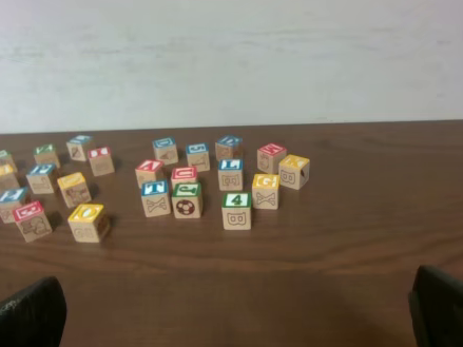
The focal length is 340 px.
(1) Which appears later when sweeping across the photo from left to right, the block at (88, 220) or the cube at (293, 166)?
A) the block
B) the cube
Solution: B) the cube
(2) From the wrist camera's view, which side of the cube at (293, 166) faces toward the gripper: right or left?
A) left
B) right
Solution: A) left
